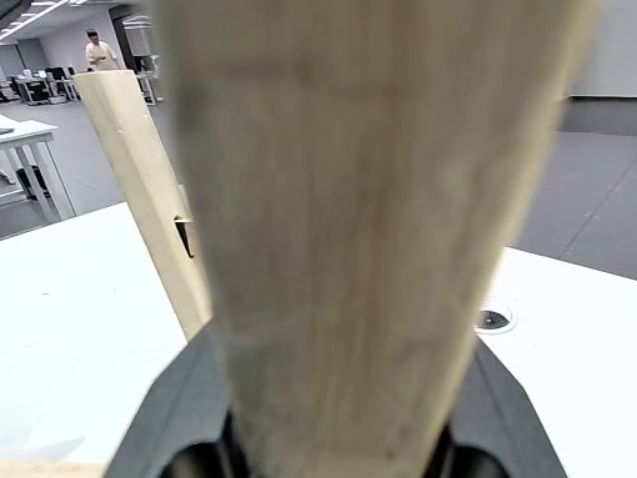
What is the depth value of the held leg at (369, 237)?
44 mm
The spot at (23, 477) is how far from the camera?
160 mm
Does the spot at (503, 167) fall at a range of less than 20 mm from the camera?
no
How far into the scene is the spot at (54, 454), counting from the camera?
280 mm
